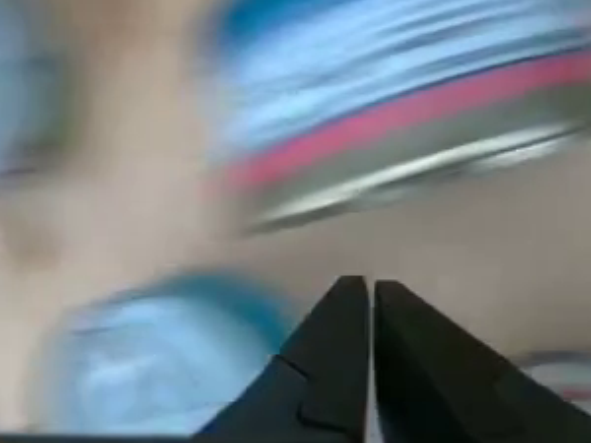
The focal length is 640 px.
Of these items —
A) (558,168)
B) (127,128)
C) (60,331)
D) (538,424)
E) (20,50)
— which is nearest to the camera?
(538,424)

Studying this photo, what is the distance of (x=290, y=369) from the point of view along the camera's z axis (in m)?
0.072

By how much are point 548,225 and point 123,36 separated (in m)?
0.150

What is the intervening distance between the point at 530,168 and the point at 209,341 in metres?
0.103

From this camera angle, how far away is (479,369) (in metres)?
0.072

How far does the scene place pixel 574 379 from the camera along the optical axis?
0.569 ft

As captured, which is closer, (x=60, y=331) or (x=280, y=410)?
(x=280, y=410)

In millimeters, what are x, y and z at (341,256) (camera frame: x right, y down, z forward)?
(14, 11, 196)

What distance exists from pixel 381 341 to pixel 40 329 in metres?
0.204

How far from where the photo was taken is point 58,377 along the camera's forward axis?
0.211 m

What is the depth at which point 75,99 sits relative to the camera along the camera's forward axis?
22.8cm

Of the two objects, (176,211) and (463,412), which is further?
(176,211)

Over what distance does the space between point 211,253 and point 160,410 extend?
5.2cm

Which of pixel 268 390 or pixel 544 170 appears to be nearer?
pixel 268 390

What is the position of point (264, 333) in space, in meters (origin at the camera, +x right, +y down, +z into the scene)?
(-0.008, 0.032, 0.183)

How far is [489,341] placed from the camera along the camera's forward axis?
0.596ft

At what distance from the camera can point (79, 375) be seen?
0.681 feet

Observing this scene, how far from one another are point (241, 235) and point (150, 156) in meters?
0.043

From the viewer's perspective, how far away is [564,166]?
164mm

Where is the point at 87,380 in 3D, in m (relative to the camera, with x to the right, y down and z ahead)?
(-0.066, 0.051, 0.207)

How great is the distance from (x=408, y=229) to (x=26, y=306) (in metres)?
0.161

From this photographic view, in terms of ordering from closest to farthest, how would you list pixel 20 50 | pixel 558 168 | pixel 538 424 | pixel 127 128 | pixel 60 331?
pixel 538 424 < pixel 558 168 < pixel 20 50 < pixel 127 128 < pixel 60 331

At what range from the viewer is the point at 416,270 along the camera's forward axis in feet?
0.612
